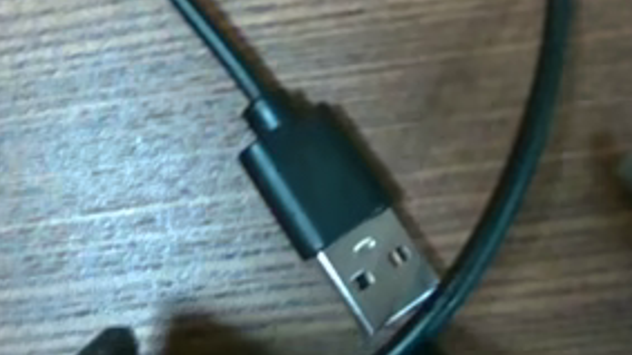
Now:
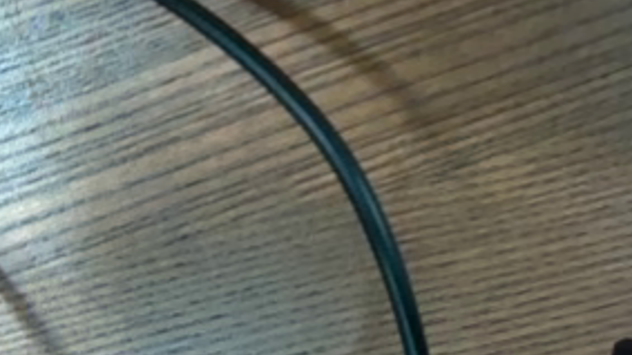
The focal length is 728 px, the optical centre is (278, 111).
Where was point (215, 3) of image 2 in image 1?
out of view
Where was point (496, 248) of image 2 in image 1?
out of view
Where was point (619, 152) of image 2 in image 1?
out of view
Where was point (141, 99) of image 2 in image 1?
out of view
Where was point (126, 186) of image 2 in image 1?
out of view
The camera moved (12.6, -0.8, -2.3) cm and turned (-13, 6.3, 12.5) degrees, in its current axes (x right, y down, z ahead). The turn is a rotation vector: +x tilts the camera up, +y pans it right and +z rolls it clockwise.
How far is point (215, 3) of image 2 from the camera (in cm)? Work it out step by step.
Match in image 1: out of view, so can't triangulate
Estimated depth ≈ 12.6 cm
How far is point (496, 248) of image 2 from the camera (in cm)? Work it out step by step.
Match in image 1: out of view, so can't triangulate
Estimated depth ≈ 13.3 cm
